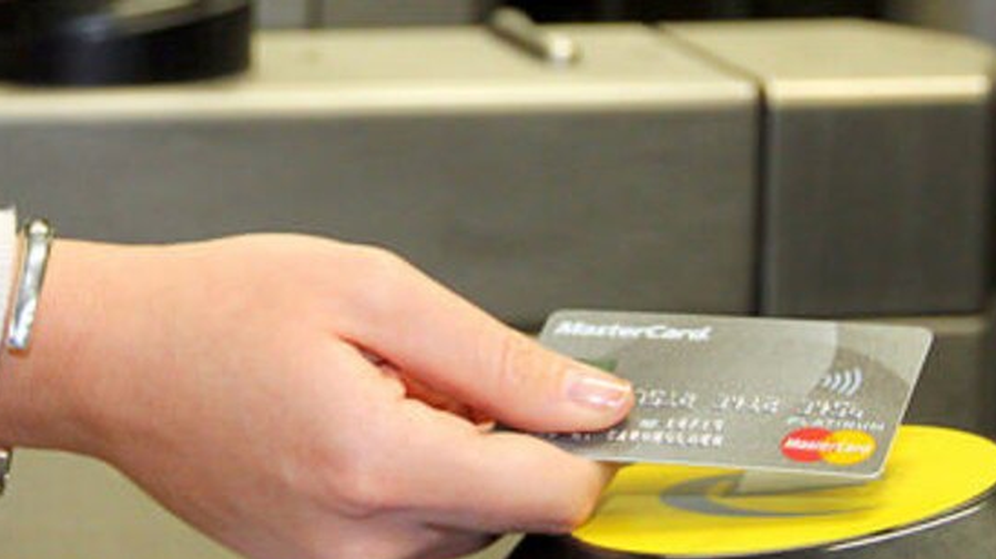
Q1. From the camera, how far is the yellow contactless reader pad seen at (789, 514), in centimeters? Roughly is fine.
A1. 77

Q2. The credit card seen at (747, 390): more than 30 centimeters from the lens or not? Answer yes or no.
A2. Yes.

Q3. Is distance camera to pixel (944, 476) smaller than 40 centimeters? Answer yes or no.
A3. No.

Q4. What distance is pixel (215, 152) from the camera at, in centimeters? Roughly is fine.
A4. 109

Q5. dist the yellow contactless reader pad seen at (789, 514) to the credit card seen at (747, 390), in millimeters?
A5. 30

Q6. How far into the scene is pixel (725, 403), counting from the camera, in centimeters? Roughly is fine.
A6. 78

